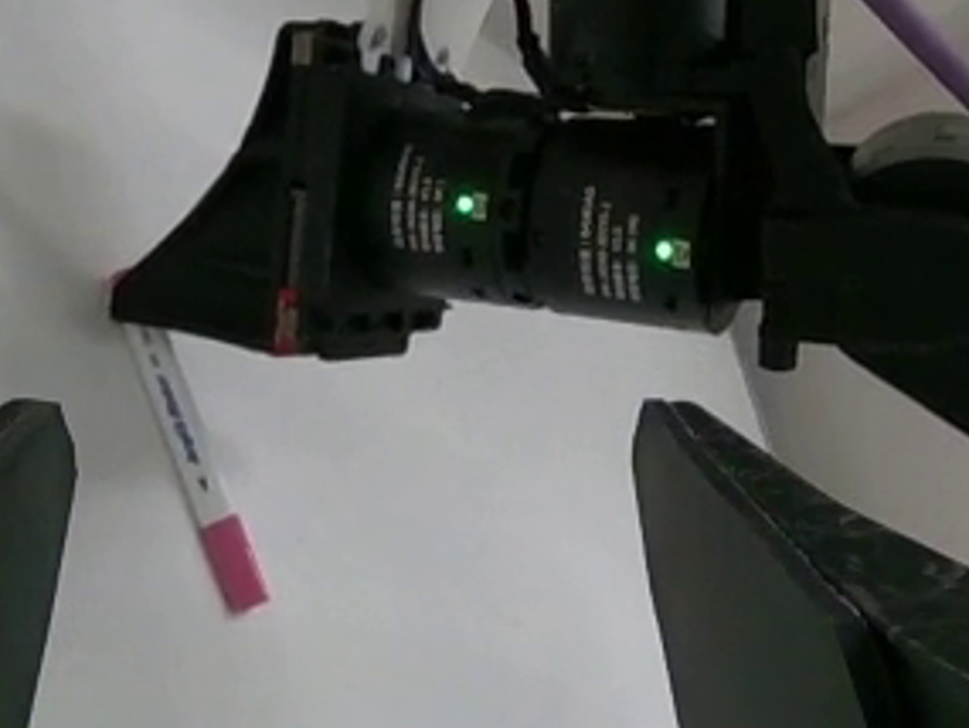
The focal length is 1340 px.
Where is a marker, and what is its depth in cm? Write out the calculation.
Location: (229, 549)
Opposite edges: (146, 327), (251, 611)
Size in pixels = √((251 − 146)² + (611 − 327)²) = 303 px
Physical size ≈ 10.2 cm
Distance = focal length × physical size ÷ size in pixels = 1340 × 10.2 ÷ 303 = 45.1 cm
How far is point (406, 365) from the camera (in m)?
0.58
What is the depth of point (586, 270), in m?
0.35
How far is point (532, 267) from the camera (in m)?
0.36
